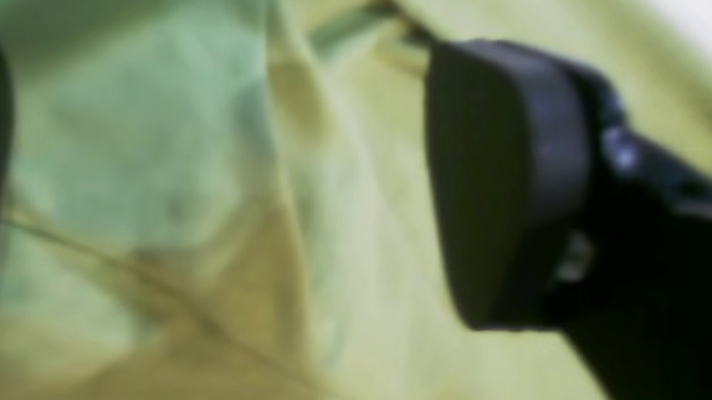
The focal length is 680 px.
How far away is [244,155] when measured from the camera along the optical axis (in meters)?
0.158

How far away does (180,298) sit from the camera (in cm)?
16.1

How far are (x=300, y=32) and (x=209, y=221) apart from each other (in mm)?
54

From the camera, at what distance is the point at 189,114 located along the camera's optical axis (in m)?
0.153

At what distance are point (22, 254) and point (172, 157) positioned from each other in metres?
0.040

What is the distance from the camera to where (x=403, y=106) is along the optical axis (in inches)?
7.61

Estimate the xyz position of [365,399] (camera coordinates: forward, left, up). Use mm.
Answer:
(191, -1, -53)

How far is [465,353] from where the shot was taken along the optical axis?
0.222 m

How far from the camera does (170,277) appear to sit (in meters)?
0.158

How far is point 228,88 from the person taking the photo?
15.6 centimetres

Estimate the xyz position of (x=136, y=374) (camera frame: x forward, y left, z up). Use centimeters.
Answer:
(15.8, 5.2, -4.1)

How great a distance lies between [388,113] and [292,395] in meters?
0.079

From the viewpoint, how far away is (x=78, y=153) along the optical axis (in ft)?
0.480

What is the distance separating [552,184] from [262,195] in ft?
0.316

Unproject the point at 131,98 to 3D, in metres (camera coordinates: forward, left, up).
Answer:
(0.148, 0.052, 0.023)

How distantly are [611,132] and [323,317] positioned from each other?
0.377 ft

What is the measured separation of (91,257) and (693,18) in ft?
0.696

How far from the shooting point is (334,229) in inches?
6.97
